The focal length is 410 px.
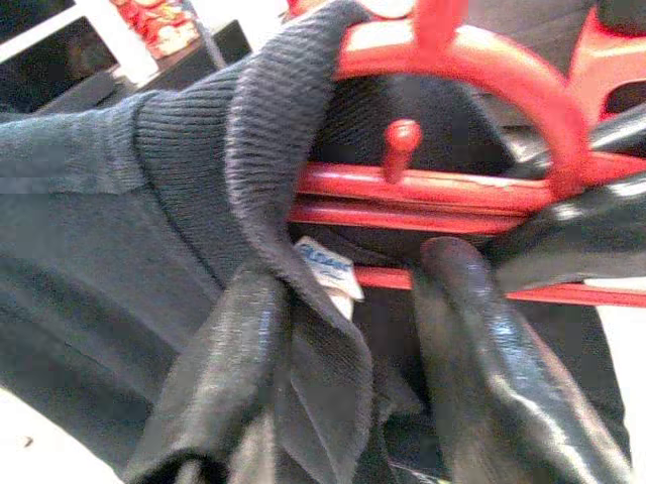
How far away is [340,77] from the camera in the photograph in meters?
0.077

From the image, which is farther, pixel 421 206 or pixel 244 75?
pixel 421 206

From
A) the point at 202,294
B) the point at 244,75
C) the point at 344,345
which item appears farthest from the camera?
the point at 202,294

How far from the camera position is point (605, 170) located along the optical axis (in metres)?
0.093

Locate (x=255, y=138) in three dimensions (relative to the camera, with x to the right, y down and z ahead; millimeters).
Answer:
(-12, -17, 70)

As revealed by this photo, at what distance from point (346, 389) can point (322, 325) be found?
0.024 metres

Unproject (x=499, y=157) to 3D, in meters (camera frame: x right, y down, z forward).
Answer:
(0.048, -0.023, 0.115)

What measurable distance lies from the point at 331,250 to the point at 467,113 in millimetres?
55

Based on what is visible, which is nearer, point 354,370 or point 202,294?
point 354,370

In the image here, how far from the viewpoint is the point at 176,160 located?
0.292 feet

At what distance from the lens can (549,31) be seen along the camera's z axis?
92.6 cm

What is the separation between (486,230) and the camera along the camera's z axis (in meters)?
0.111

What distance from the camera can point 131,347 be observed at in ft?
0.593

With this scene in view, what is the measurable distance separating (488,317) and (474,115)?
6.3 centimetres

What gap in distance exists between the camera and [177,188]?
9.4 cm

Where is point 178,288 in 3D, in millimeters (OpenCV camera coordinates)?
(-45, 15, 124)

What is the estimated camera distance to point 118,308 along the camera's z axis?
0.155 metres

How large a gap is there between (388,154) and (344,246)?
0.153 ft

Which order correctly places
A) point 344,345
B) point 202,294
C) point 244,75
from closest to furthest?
point 244,75, point 344,345, point 202,294

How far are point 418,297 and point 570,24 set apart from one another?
3.534 ft

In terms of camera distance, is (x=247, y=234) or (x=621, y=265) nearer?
(x=247, y=234)

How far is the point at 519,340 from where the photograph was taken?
0.060 meters

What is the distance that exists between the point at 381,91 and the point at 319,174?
0.023 metres
